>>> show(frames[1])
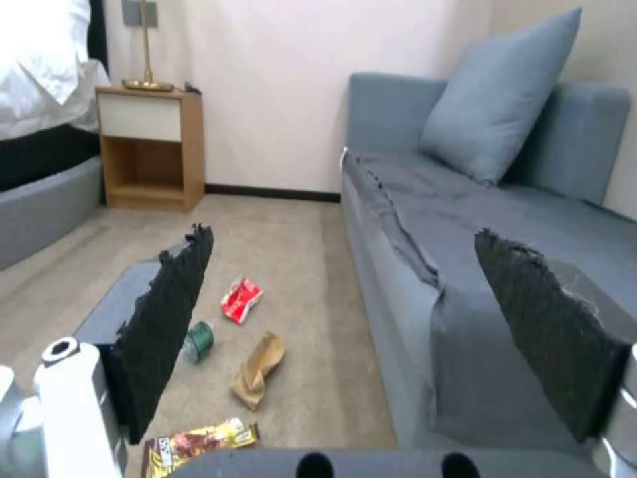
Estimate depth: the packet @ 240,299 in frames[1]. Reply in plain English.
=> It's roughly 100.8 cm from the lens.
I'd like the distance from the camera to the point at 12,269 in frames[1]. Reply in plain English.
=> 107.4 cm.
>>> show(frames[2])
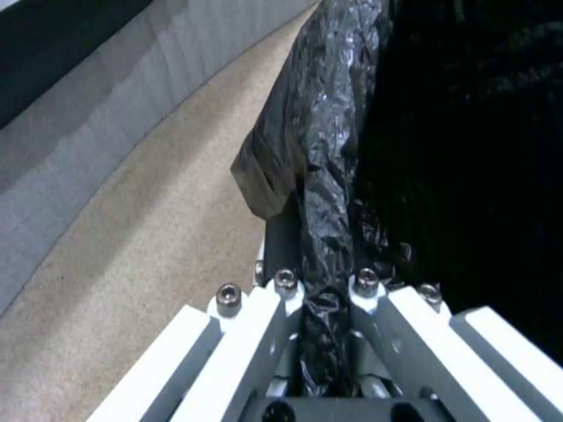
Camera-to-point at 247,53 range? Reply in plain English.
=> Roughly 62.6 cm.
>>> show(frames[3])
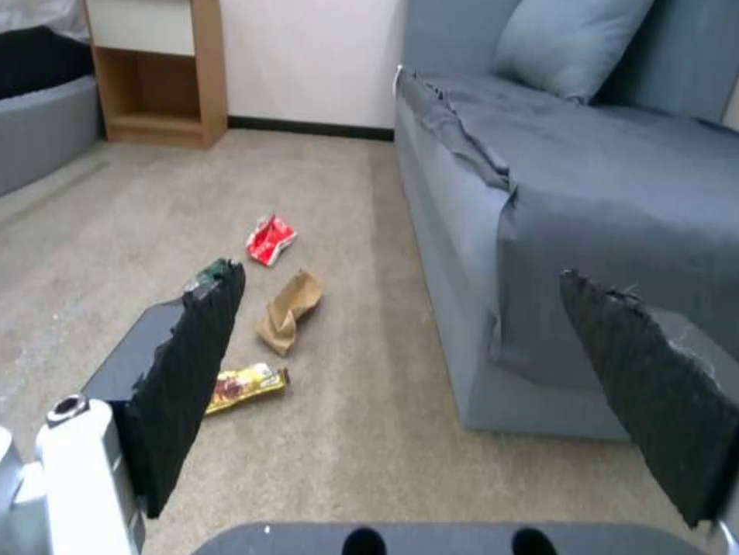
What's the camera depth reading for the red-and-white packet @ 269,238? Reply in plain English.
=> About 97.7 cm.
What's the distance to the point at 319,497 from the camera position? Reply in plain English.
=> 50.7 cm.
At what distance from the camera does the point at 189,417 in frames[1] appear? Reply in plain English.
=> Maybe 68.0 cm.
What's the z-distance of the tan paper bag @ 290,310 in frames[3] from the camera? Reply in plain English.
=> Approximately 70.4 cm.
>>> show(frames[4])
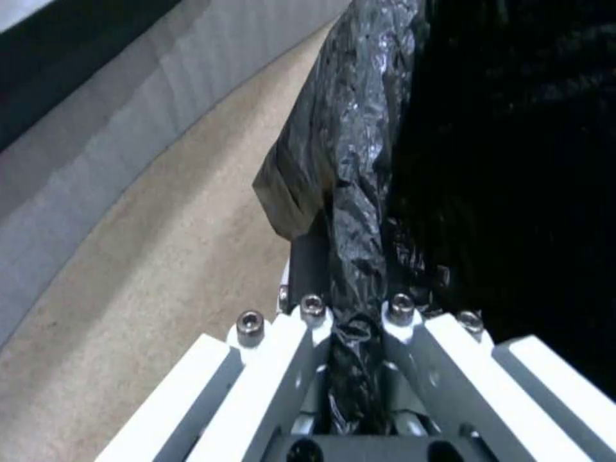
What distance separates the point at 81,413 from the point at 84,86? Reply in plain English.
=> ~30.9 cm
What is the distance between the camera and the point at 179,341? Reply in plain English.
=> It's 41.8 cm away.
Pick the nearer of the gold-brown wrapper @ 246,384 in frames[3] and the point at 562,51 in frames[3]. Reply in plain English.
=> The gold-brown wrapper @ 246,384 in frames[3] is closer.
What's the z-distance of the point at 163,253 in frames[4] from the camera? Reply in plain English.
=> The point at 163,253 in frames[4] sits about 47.1 cm away.
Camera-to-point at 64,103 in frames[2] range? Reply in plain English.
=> Approximately 38.8 cm.
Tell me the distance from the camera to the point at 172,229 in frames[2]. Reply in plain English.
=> Roughly 46.0 cm from the viewpoint.
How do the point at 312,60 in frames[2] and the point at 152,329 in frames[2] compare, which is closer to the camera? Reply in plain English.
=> That would be the point at 312,60 in frames[2].
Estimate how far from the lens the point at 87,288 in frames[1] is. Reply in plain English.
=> Approximately 102.5 cm.
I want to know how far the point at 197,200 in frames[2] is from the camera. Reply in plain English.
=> I'd say 48.2 cm.
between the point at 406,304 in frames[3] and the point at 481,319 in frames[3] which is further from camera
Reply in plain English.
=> The point at 406,304 in frames[3], it's more distant.
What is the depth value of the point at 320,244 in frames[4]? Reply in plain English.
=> The camera is 11.7 cm from the point at 320,244 in frames[4].
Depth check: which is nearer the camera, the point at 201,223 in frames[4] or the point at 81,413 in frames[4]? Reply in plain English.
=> I'd say the point at 81,413 in frames[4].
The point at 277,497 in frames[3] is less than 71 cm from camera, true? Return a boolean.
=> true
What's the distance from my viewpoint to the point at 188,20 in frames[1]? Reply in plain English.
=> Approximately 171.8 cm.
